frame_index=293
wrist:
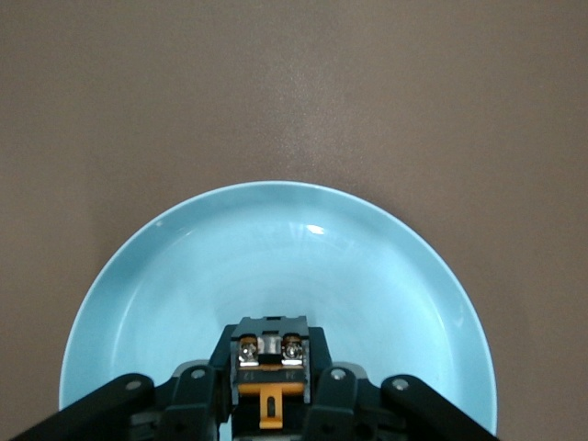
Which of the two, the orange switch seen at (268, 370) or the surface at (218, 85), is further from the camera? Ranking the orange switch seen at (268, 370) and the surface at (218, 85) by depth, the farther comes out as the surface at (218, 85).
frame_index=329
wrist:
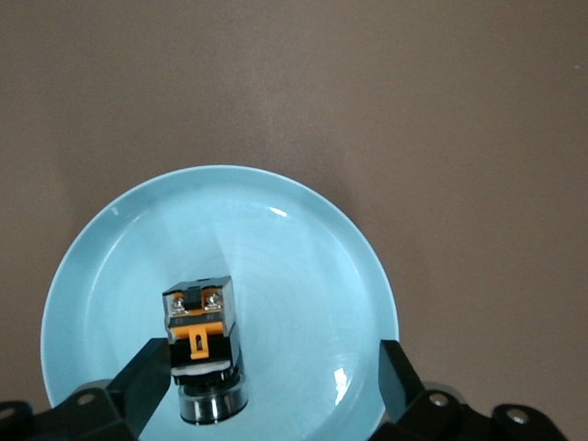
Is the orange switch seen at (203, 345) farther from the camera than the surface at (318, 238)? No
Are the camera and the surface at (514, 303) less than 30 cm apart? Yes
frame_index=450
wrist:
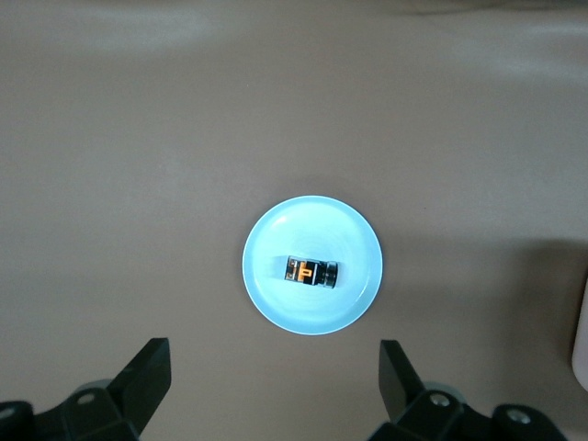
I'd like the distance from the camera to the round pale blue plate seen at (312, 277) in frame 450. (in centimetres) The z-distance from the camera to the round pale blue plate seen at (312, 277) in frame 450 is 45.3 cm.
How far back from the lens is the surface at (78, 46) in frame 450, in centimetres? Looking through the camera, the surface at (78, 46) in frame 450 is about 49.6 cm away.
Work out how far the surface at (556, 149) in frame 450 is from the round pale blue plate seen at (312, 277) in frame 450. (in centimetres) From the surface at (556, 149) in frame 450 to the round pale blue plate seen at (312, 277) in frame 450 it is 37.1 cm.
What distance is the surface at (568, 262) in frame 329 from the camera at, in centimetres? The surface at (568, 262) in frame 329 lies at roughly 21.3 cm from the camera.
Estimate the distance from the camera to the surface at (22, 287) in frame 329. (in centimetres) The surface at (22, 287) in frame 329 is at a depth of 19.9 cm.
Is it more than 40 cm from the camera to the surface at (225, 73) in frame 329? No
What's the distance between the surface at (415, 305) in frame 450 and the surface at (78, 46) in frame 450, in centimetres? The real-world distance between the surface at (415, 305) in frame 450 and the surface at (78, 46) in frame 450 is approximately 59.3 cm.
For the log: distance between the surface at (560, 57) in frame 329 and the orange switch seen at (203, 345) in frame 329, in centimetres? The real-world distance between the surface at (560, 57) in frame 329 and the orange switch seen at (203, 345) in frame 329 is approximately 26.1 cm.
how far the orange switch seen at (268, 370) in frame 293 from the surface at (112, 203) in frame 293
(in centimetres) As the crow flies, the orange switch seen at (268, 370) in frame 293 to the surface at (112, 203) in frame 293 is 11.3 cm.
